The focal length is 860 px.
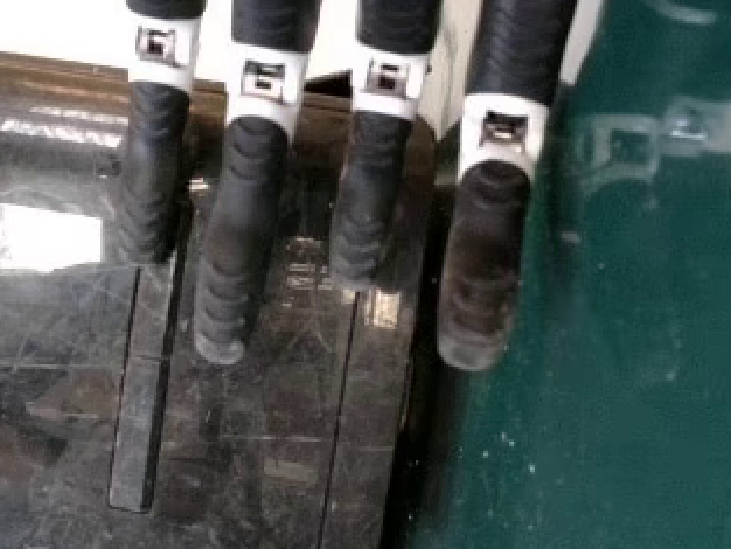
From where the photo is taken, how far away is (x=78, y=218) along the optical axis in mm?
88

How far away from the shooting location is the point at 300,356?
4.69 inches

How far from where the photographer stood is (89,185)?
0.088 meters

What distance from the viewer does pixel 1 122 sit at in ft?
0.280

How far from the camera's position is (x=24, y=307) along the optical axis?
88 millimetres

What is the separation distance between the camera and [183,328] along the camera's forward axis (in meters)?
0.103

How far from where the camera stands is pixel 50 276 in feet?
0.288

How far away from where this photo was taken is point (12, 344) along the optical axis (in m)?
0.088
